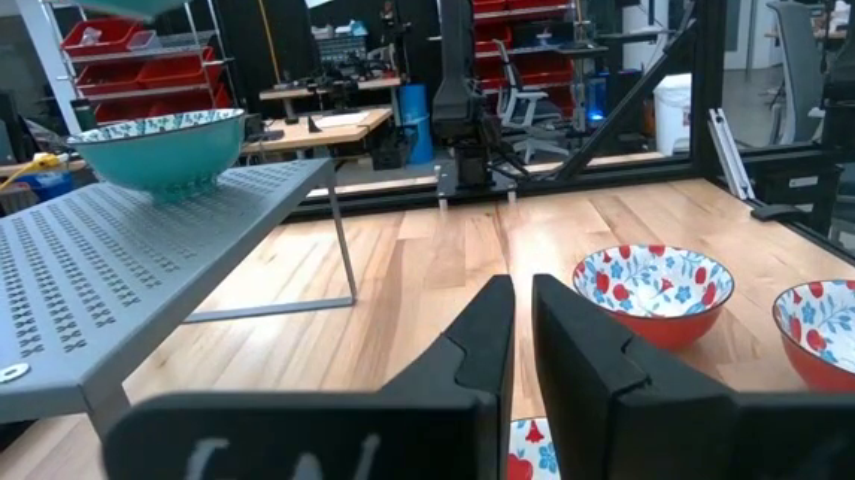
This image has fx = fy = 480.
Prompt: What lateral offset do the fingertips have to make up to be aligned with the teal bowl seen at <164, 157>?
Response: To line the gripper up with the teal bowl seen at <164, 157>, it needs to move 23.1 cm to the left.

Prompt: To center the gripper on the red-flowered mini bowl seen at <658, 285>, go left or right?
Response: Aligning the TCP with the red-flowered mini bowl seen at <658, 285> requires a shift to the right.

Prompt: What's the along-axis gap between the gripper tips and the teal bowl seen at <164, 157>?
Response: The teal bowl seen at <164, 157> lies ahead of the gripper tips, along the gripper axis, by 23.0 cm.

Prompt: How far ahead, along the approach direction, is the red-flowered mini bowl seen at <658, 285> from the gripper fingers?
Response: The remaining forward travel before the fingers are even with the red-flowered mini bowl seen at <658, 285> is 28.4 cm.

